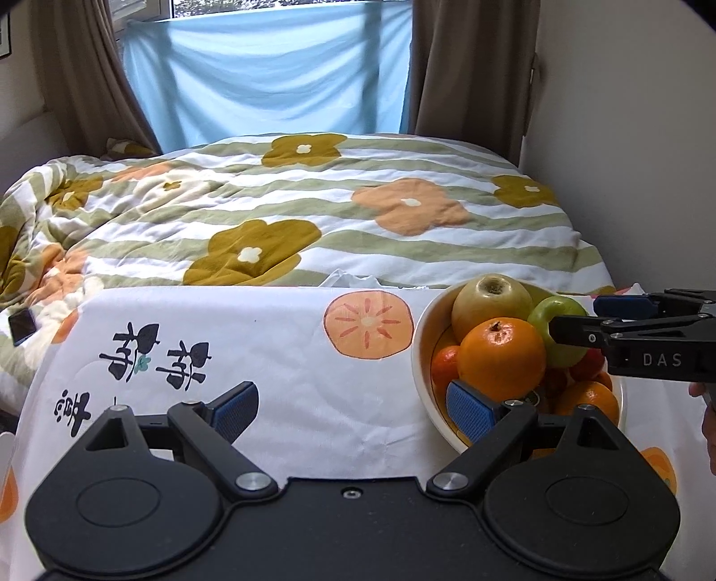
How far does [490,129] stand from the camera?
1209mm

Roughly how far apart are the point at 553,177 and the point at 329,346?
3.961 ft

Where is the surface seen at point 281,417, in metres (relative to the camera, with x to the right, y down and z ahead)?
(-0.054, 0.081, 0.241)

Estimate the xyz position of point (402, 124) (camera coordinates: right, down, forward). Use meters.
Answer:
(0.227, -0.845, 1.340)

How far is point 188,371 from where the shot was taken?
264 mm

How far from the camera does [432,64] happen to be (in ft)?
3.31

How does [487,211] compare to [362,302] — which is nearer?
[362,302]

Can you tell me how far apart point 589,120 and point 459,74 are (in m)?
0.55

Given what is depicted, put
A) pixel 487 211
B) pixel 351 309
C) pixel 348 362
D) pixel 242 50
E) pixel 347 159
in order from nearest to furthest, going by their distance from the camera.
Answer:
1. pixel 348 362
2. pixel 351 309
3. pixel 487 211
4. pixel 347 159
5. pixel 242 50

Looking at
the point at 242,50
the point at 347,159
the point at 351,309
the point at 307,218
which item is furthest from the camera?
the point at 242,50

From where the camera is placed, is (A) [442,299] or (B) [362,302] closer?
(A) [442,299]

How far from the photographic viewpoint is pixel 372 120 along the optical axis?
135.7cm

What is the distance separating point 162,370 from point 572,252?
82.5cm

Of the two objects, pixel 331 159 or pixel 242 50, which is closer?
pixel 331 159

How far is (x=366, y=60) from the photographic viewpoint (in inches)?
44.94

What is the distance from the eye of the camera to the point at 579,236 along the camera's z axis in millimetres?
701

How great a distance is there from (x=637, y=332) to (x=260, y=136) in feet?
4.21

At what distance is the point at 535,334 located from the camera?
194mm

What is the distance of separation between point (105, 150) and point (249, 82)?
0.81m

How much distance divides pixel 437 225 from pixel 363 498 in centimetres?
75.3

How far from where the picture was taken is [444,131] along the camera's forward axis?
1.24 m

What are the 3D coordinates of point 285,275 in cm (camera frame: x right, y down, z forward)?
(-12.1, -6.4, 59.5)

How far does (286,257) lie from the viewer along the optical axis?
661 millimetres
